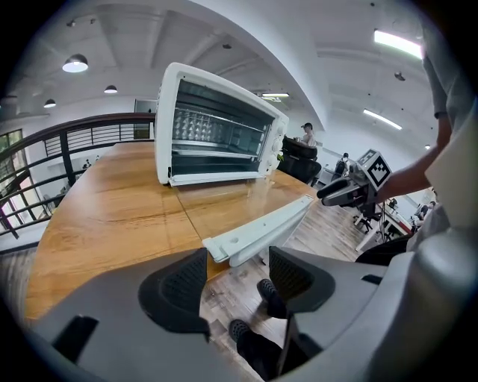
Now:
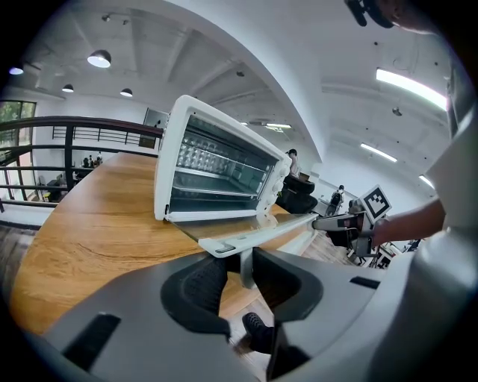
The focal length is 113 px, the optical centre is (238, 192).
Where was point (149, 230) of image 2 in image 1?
[155, 195]
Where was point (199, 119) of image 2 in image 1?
[190, 83]
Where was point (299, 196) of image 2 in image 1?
[301, 162]
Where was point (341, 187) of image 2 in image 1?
[345, 155]
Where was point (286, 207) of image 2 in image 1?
[289, 173]
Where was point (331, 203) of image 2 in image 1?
[336, 172]
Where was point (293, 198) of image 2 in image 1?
[295, 164]
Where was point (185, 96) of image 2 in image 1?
[173, 64]
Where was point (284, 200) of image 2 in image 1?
[288, 169]
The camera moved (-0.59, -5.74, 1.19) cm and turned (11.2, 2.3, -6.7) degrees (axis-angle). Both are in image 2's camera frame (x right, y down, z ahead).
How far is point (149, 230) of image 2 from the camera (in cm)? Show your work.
In image 1: (155, 195)
Lens distortion: too large to triangulate
Depth ≈ 20.5 cm
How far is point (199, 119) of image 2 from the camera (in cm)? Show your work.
In image 1: (190, 83)
Lens distortion: too large to triangulate
Depth ≈ 19.0 cm
